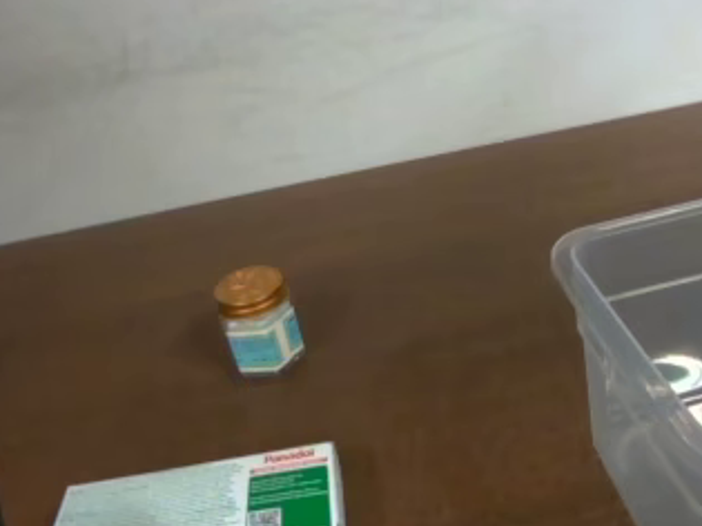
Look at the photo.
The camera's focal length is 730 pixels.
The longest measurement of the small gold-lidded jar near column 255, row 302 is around 6.1 centimeters.
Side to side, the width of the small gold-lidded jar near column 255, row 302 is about 3.9 centimeters.
